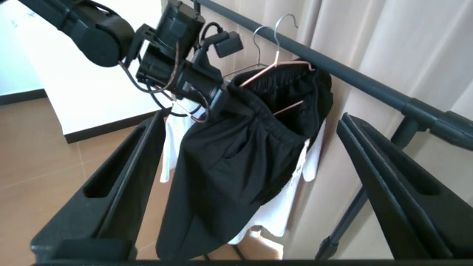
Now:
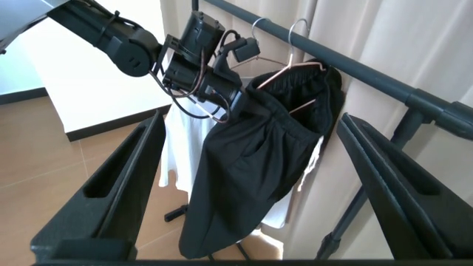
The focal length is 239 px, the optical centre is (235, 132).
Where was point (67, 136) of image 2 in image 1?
[65, 138]
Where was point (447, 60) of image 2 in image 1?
[441, 70]
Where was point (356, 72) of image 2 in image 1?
[354, 81]
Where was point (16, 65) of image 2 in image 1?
[15, 66]
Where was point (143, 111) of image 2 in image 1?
[141, 114]
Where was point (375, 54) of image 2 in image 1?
[374, 64]
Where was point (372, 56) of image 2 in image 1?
[371, 66]
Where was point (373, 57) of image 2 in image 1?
[372, 67]
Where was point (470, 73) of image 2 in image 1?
[463, 83]
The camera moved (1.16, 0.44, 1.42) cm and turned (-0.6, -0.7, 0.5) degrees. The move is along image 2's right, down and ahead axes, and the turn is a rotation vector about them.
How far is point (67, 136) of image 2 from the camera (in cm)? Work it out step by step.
In image 1: (65, 138)
Lens distortion: small
Without the rotation = (65, 138) rotated by (0.6, 0.7, -0.5) degrees = (69, 137)
Disparity in x = 69 - 67 = 2 px, too small to triangulate
Depth by eye ~ 177.3 cm
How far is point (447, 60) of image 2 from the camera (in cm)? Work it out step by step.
In image 1: (441, 70)
Lens distortion: small
Without the rotation = (441, 70) rotated by (0.6, 0.7, -0.5) degrees = (446, 65)
Disparity in y = 65 - 60 = 5 px, too small to triangulate
Depth by eye ~ 44.5 cm
